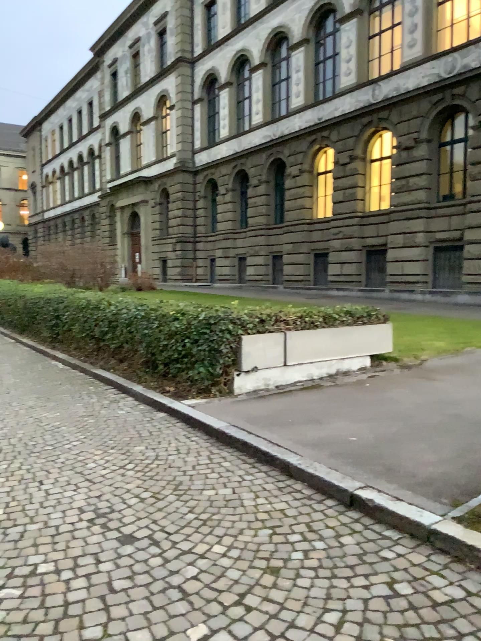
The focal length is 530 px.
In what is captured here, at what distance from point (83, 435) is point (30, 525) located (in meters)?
1.74

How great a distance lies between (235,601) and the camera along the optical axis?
2.47 m

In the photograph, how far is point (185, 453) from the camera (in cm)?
453

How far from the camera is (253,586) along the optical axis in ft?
8.48

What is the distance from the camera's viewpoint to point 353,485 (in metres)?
3.55

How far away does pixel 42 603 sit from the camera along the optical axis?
2451 mm

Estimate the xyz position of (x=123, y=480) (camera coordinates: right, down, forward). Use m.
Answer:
(-0.86, 1.23, 3.90)

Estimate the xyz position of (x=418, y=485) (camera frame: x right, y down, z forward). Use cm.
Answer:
(118, 114, 350)

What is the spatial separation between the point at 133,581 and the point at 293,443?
6.59 feet

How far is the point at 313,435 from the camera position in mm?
4578

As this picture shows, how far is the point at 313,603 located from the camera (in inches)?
96.3

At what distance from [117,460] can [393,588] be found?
247 centimetres

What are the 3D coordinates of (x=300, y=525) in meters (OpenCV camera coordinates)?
(0.37, 1.28, 3.19)

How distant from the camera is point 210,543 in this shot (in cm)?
299

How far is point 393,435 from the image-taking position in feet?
14.7
